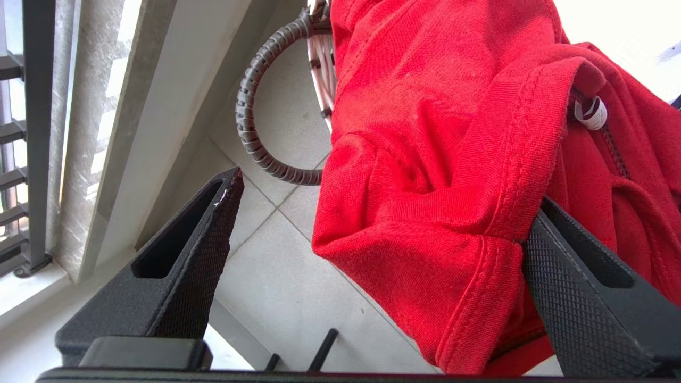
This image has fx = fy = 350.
Q1. Which is the closer of the two, point (x=153, y=217) or point (x=245, y=344)?
A1. point (x=153, y=217)

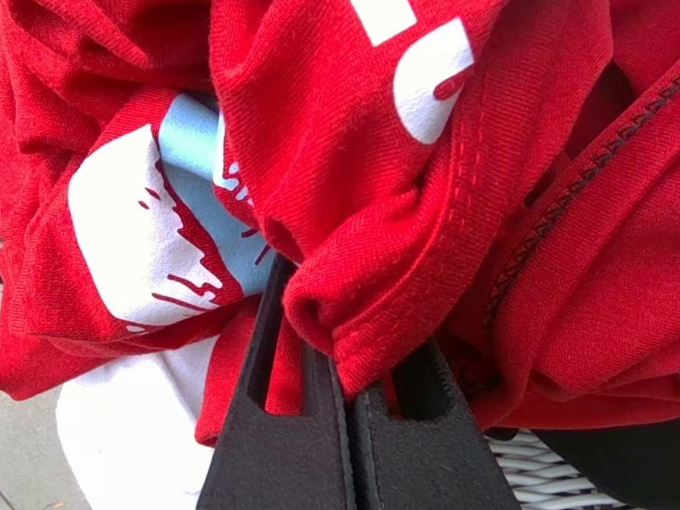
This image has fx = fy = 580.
Q2. Which is the closer of the two, point (x=86, y=117) or point (x=659, y=480)?
A2. point (x=86, y=117)

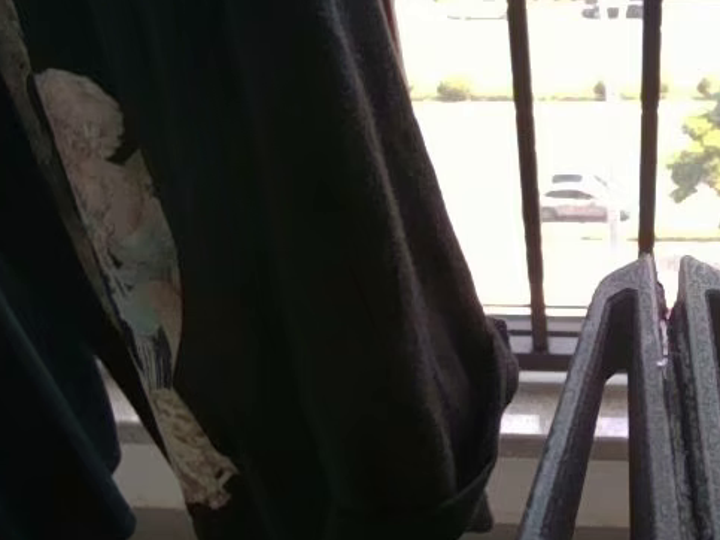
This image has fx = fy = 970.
Q3. Which is the closer of the two, point (x=155, y=506) or point (x=553, y=51)?
A3. point (x=553, y=51)

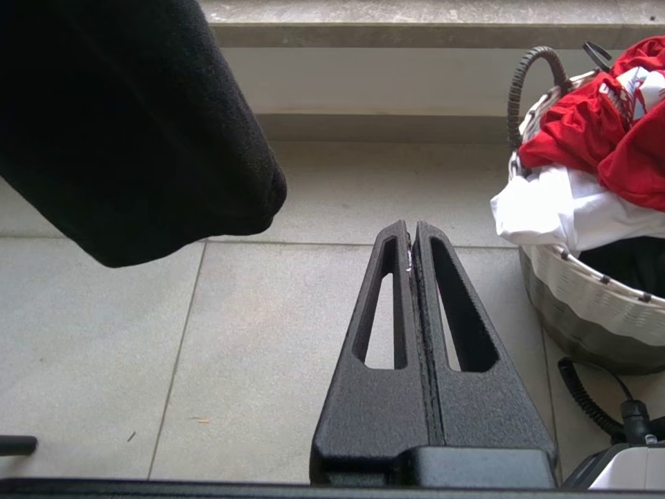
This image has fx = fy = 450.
Q4. Which is the closer of the two, point (x=327, y=150) or point (x=77, y=439)?
A4. point (x=77, y=439)

